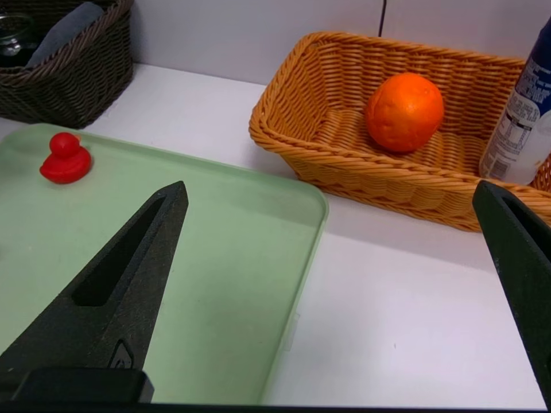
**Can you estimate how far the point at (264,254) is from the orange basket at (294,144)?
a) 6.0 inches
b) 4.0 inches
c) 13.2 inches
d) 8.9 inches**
b

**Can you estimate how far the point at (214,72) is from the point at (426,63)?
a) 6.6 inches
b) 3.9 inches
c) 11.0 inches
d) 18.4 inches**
c

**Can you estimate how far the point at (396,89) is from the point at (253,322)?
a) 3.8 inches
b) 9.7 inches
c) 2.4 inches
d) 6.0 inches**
b

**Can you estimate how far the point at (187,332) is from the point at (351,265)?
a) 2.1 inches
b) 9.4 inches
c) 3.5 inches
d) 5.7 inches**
d

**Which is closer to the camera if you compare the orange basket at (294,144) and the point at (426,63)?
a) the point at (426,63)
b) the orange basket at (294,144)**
b

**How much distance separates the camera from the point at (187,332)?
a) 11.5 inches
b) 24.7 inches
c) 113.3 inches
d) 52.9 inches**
a

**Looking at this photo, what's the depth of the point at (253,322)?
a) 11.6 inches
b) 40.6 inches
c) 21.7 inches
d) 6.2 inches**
a

